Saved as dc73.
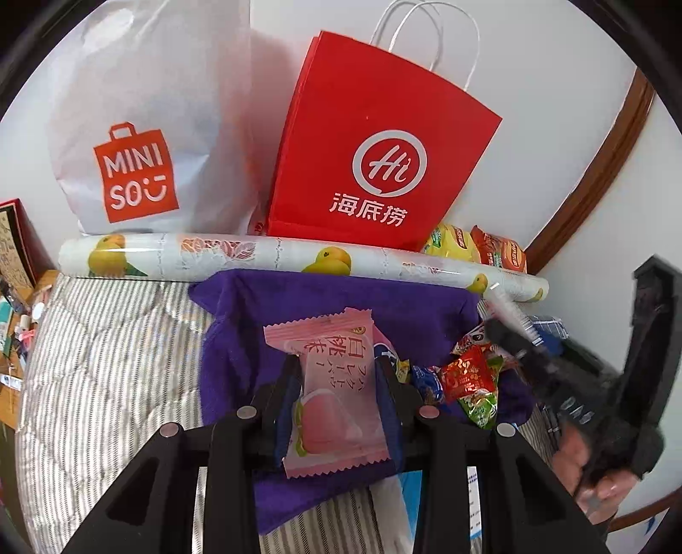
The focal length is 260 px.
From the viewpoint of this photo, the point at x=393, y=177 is 26.7 centimetres away.
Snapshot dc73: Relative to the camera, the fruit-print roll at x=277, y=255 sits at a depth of 25.8 centimetres.
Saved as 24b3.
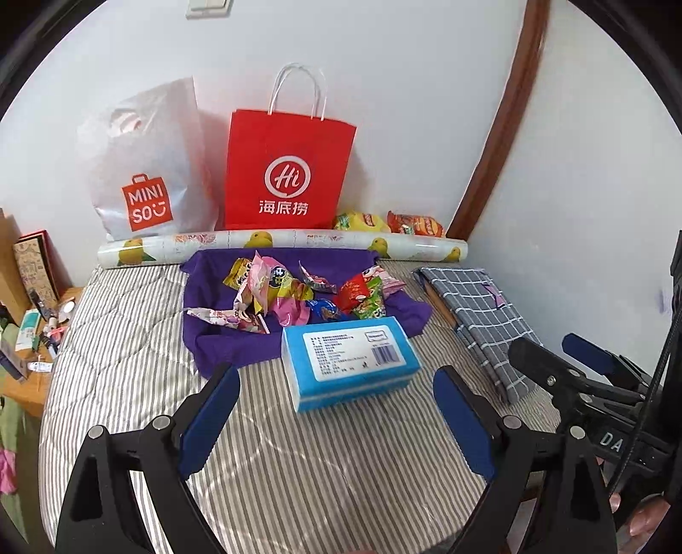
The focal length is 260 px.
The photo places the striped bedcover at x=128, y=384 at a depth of 24.1 centimetres.
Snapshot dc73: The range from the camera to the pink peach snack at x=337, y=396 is 11.2 centimetres.
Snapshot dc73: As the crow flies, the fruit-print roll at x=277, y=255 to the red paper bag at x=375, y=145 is 15.3 centimetres.
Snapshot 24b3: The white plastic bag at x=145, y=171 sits 30.9 centimetres from the camera.
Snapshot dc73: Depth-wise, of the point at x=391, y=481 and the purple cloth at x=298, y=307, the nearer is the point at x=391, y=481.
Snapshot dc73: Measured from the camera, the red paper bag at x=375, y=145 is 23.4 centimetres away.
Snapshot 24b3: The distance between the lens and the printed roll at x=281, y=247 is 47.4 centimetres.
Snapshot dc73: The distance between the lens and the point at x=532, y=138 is 32.7 centimetres.
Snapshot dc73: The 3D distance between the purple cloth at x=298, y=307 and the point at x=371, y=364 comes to 16.9 centimetres.
